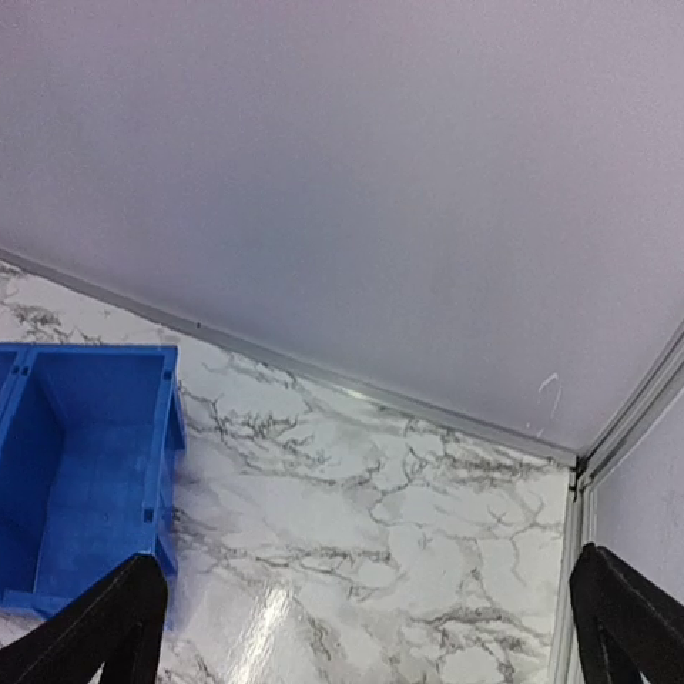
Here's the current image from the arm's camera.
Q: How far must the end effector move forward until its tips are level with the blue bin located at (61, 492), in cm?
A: ~23.9 cm.
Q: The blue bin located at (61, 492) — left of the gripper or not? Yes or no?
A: Yes.
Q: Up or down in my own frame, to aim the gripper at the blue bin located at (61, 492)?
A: Down.
